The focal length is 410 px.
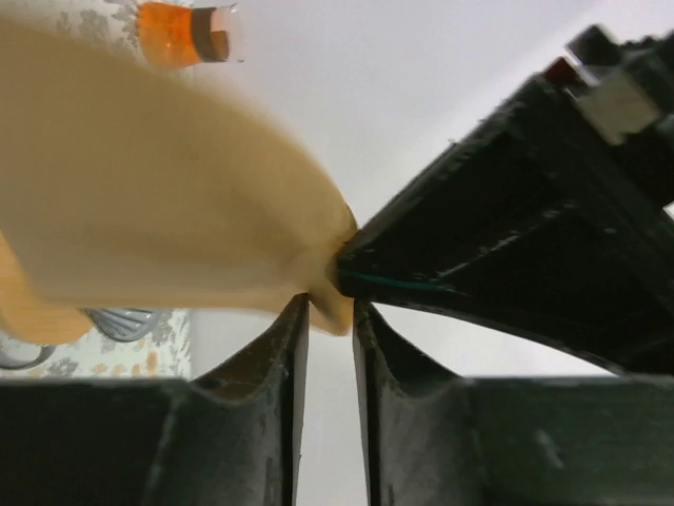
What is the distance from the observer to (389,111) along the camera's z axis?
0.674m

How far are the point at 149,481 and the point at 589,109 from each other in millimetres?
87

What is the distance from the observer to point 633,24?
0.615 meters

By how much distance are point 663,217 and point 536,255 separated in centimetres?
2.9

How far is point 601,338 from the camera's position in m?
0.104

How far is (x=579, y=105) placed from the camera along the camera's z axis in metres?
0.075

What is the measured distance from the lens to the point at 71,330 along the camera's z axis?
31.3 centimetres

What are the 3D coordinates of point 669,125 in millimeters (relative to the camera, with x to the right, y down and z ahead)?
(57, -22, 70)

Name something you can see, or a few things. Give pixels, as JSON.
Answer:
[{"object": "filter", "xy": [158, 190]}]

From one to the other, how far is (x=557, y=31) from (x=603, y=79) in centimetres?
70.6

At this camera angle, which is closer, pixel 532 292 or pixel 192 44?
pixel 532 292

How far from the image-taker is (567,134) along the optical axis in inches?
3.10

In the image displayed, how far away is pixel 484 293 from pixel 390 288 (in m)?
0.028

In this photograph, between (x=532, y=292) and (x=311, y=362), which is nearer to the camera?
(x=532, y=292)

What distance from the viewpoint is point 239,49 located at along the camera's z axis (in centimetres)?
60.5

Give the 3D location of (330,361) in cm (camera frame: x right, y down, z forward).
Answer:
(-0.9, 18.5, 71.8)

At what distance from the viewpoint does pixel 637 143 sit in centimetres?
7.5

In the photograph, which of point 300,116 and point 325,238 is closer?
point 325,238
